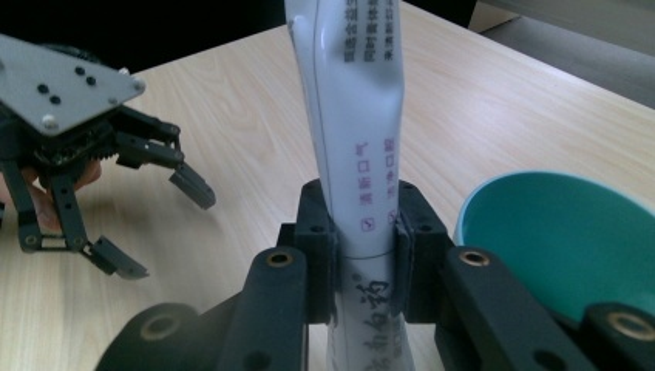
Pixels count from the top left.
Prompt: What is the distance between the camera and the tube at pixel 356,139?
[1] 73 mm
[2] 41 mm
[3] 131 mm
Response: [1] 73 mm

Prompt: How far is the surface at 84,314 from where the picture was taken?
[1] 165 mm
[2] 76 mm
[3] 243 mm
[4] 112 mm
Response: [3] 243 mm

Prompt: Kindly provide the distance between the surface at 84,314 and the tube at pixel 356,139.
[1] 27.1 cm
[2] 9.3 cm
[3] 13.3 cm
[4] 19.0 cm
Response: [1] 27.1 cm

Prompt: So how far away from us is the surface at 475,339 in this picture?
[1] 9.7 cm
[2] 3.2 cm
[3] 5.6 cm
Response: [3] 5.6 cm

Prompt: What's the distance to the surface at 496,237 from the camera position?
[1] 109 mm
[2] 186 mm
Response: [2] 186 mm

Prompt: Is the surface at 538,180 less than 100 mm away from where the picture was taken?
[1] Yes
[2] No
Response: [2] No

